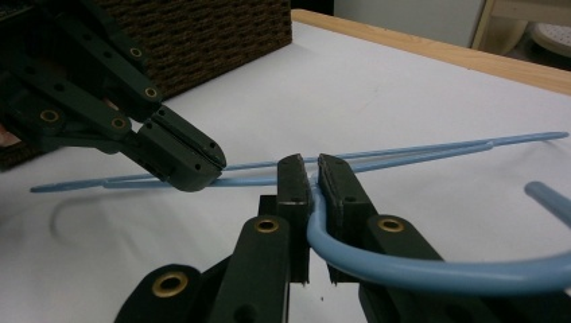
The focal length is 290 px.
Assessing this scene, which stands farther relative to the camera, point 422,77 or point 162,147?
point 422,77

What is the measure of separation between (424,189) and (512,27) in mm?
1632

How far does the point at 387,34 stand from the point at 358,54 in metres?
0.122

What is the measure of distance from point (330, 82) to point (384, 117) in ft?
0.278

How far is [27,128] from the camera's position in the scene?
0.105 metres

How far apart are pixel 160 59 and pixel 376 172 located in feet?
0.823

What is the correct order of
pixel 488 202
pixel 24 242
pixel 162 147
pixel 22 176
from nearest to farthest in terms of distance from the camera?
pixel 162 147 → pixel 488 202 → pixel 24 242 → pixel 22 176

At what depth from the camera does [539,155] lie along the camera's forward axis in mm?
214

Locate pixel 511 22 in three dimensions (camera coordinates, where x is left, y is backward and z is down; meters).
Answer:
(-1.022, -1.314, -0.629)

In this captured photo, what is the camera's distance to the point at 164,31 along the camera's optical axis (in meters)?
0.303

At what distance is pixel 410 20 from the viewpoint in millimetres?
1323

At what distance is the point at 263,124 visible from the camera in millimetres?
284

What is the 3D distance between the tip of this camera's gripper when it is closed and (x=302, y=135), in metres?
0.156

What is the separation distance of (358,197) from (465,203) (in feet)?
0.494

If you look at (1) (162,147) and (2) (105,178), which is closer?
(1) (162,147)

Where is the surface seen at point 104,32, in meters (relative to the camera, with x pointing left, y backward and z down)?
(0.081, -0.131, -0.058)

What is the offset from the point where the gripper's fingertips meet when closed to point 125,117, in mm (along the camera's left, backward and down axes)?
(75, -9, -25)

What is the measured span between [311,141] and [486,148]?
0.447ft

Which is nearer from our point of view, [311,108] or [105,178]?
[105,178]

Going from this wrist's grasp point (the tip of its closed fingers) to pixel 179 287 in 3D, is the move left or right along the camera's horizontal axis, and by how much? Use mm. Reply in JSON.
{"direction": "left", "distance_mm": 29}

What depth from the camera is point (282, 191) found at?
8.4 centimetres

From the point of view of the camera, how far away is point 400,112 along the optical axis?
0.272 metres

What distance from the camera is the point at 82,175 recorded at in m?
0.259

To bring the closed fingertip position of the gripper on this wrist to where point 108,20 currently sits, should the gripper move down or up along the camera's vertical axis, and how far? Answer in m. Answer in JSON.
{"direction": "up", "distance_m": 0.071}

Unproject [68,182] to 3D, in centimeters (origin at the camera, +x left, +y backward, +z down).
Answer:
(19.0, -25.5, 1.9)

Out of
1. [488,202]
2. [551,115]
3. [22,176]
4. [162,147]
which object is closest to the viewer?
[162,147]

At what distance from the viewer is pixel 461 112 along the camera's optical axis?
261mm
